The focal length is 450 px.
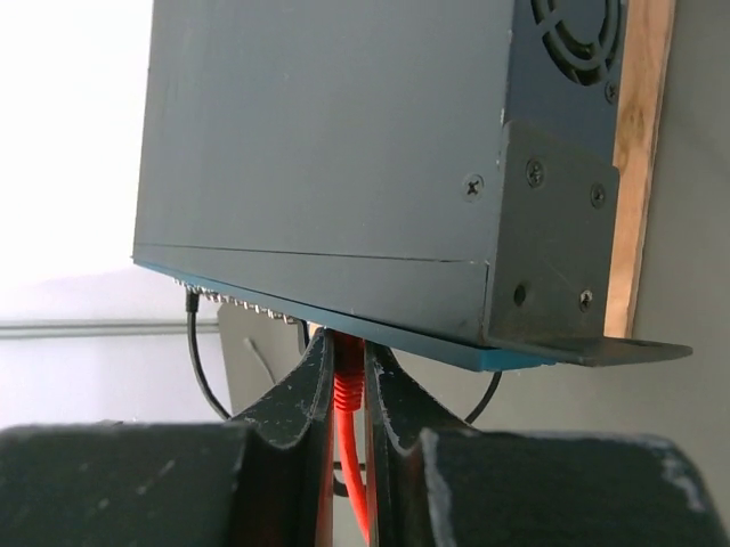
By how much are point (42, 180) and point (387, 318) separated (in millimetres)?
747

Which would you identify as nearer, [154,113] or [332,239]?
[332,239]

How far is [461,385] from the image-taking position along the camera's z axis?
1.657 feet

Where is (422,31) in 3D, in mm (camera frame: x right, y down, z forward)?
(14, -59, 106)

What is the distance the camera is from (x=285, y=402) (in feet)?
0.283

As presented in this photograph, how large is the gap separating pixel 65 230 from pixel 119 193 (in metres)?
0.135

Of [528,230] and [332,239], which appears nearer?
[528,230]

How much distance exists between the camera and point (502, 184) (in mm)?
86

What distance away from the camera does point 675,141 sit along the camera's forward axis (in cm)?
35.0

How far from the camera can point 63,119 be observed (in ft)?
1.910

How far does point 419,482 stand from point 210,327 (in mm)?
1252

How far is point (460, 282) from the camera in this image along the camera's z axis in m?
0.092

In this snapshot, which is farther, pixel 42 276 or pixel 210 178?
pixel 42 276

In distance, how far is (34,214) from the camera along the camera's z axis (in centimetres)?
71.0

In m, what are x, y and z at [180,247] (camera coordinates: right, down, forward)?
(-0.118, -0.019, 0.286)

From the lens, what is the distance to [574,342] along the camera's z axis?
9.6 centimetres

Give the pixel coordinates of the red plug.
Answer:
[348, 385]

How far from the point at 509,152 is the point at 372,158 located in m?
0.043

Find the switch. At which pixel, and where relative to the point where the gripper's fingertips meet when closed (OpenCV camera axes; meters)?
(330, 147), offset (-0.007, -0.060, -0.011)
